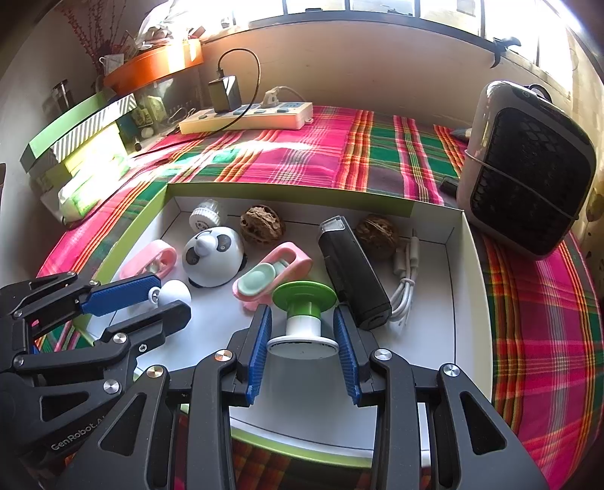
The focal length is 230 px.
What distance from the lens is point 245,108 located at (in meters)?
0.342

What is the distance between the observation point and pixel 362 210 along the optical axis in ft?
0.500

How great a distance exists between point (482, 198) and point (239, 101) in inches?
16.00

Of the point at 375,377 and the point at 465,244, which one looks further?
the point at 465,244

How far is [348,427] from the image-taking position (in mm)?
89

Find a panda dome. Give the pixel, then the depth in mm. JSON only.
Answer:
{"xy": [213, 256], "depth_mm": 142}

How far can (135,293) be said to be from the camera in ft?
0.396

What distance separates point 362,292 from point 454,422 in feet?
0.244

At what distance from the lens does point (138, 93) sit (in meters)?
0.333

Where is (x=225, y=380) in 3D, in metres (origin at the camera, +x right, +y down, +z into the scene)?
(-0.026, 0.044, 0.069)

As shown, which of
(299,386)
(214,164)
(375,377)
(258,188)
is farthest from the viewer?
(214,164)

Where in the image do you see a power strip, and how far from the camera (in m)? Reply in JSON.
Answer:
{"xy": [245, 117], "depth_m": 0.316}

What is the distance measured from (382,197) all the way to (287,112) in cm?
24.4

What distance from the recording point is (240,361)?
0.075m

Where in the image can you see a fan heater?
(529, 169)

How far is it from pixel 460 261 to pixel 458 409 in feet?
0.345

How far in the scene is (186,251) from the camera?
145 millimetres

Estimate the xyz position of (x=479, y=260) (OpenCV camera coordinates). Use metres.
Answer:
(0.141, 0.006, 0.143)

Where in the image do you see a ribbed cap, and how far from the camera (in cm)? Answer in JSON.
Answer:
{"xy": [204, 215], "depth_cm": 15.6}

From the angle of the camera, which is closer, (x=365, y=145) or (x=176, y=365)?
(x=176, y=365)

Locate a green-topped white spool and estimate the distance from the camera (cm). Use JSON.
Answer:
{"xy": [304, 313], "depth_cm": 10.6}

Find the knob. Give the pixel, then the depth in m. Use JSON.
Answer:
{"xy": [174, 292], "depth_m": 0.124}

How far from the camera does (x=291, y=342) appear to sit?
93mm
